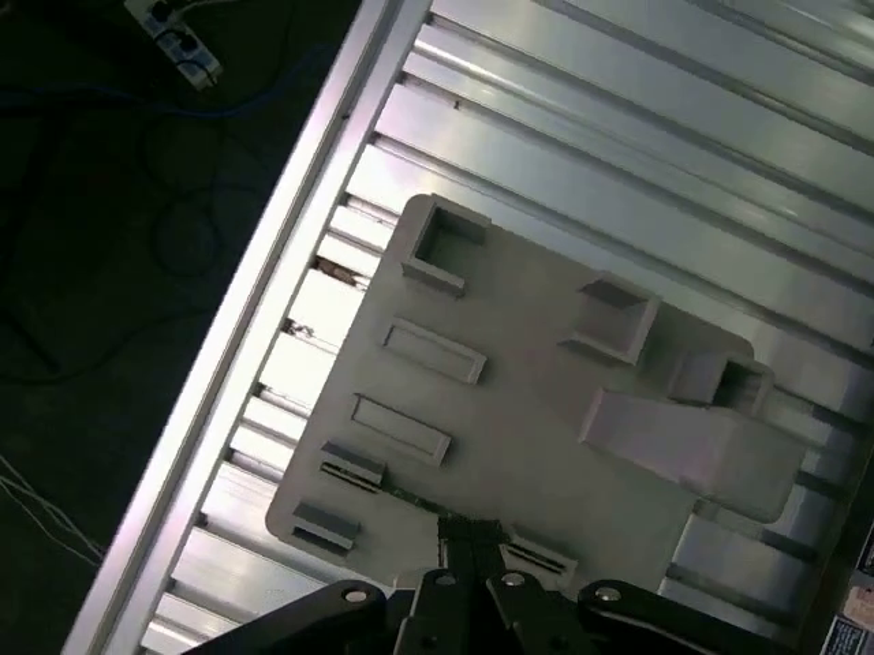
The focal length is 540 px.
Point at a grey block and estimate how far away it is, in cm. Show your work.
Pixel: (407, 340)
Edge pixels: (388, 331), (479, 372)
Size in pixels = √((479 − 388)² + (372 − 331)²) = 100 px
Real size ≈ 5.3 cm
Distance from the camera = focal length × real size / size in pixels = 540 × 5.3 / 100 = 28.6 cm
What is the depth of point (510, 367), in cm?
30.1
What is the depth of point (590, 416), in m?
0.301
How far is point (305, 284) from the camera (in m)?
0.308
